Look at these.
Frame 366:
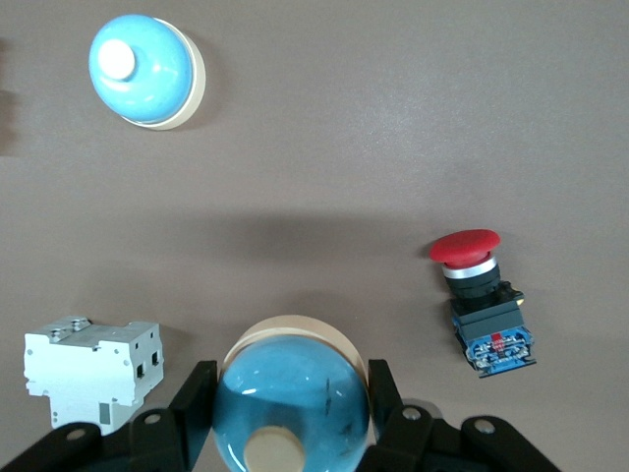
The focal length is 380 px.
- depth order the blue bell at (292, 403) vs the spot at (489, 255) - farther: The spot at (489, 255).
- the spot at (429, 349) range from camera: 24.5 centimeters.
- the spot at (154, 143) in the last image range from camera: 24.8 centimeters.
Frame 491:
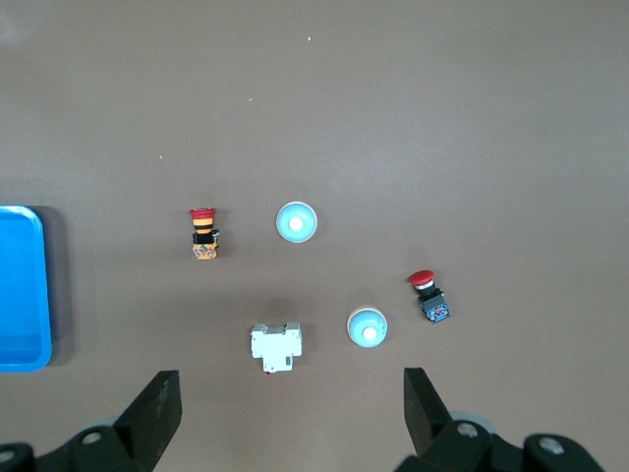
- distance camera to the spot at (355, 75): 58.4 centimeters.
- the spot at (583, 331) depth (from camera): 62.6 centimeters.
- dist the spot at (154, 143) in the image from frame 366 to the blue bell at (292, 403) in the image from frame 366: 19.5 centimeters.
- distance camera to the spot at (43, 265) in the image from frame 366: 27.2 centimeters.
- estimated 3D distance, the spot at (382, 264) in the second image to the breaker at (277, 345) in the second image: 20.8 centimeters.
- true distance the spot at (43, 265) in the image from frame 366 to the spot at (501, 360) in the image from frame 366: 31.0 centimeters.
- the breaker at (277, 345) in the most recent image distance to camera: 59.2 centimeters.
